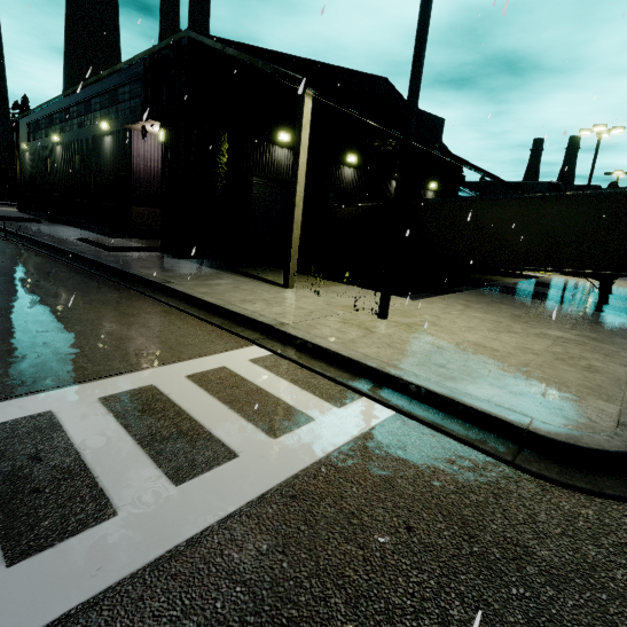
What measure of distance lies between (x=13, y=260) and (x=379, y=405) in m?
12.9

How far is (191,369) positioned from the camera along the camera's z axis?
533cm

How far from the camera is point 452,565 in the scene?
8.66ft

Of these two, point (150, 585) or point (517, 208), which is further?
point (517, 208)

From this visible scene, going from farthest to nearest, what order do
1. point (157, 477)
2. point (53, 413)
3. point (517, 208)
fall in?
point (517, 208)
point (53, 413)
point (157, 477)

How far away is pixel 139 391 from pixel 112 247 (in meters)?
11.5

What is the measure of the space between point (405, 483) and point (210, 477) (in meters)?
1.74

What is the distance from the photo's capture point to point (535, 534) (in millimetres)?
2970

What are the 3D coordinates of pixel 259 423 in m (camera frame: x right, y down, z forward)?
(-0.59, 1.20, 4.15)

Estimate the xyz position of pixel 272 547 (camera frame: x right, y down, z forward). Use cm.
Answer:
(-28, 162, 267)

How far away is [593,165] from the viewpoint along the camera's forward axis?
23355 mm

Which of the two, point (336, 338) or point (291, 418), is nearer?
point (291, 418)

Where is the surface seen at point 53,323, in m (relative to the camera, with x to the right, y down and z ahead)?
(-4.54, 0.16, 6.59)

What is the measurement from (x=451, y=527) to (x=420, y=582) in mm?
608

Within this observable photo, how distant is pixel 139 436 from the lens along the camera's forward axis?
3.74 m

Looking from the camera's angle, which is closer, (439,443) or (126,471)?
(126,471)

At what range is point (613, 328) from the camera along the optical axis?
964 cm

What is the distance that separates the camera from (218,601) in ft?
7.51

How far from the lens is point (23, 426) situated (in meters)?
3.72

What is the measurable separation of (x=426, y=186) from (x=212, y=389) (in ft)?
84.9

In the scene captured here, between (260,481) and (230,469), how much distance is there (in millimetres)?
314

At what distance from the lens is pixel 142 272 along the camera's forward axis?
1057cm

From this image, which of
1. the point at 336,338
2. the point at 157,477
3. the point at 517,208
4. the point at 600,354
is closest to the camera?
the point at 157,477
